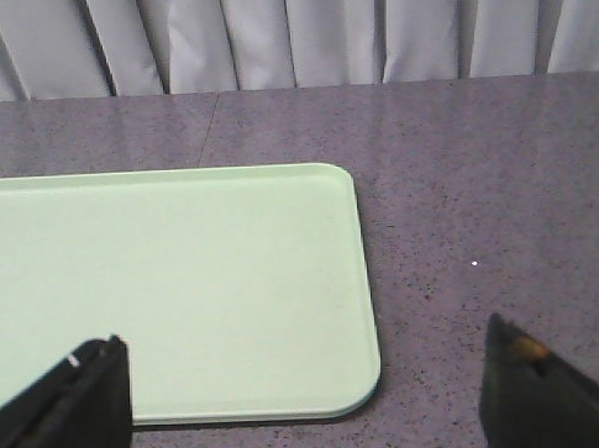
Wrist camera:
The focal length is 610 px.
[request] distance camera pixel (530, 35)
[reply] 0.681 m
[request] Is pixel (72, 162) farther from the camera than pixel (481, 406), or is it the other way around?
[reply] pixel (72, 162)
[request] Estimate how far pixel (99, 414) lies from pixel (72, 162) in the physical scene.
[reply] 0.541 m
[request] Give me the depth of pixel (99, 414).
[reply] 0.101 m
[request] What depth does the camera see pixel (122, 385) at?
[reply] 0.112 m
